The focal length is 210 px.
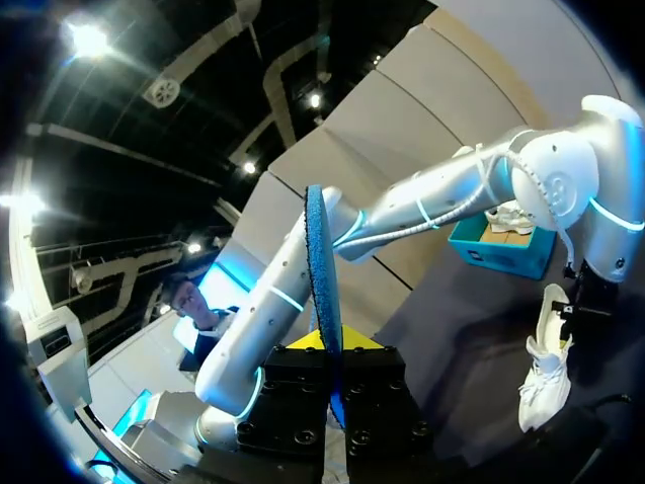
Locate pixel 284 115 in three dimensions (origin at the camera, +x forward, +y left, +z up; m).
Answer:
(4.755, 1.033, 3.244)

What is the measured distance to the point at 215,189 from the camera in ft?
17.380

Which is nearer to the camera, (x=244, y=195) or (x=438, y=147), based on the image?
(x=438, y=147)

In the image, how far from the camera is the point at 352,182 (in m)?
1.756

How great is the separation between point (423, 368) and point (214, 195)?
6.161m

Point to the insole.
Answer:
(322, 261)

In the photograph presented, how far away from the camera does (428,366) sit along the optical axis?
0.534 metres

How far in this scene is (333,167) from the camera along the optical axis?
5.716ft

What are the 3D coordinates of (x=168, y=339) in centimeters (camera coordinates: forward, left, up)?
(235.4, 236.4, -143.9)

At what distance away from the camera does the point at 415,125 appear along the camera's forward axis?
1.641 meters

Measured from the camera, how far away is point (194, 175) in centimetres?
435.2

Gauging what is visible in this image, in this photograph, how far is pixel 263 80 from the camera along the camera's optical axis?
138.50 inches

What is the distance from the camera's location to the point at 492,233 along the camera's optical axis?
647mm

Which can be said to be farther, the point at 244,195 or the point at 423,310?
the point at 244,195

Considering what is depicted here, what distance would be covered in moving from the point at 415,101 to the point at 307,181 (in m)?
1.300

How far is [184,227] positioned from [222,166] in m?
2.058

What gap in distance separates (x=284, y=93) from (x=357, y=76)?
73.14 inches

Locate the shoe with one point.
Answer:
[544,364]

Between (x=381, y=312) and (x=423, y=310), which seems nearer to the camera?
(x=423, y=310)
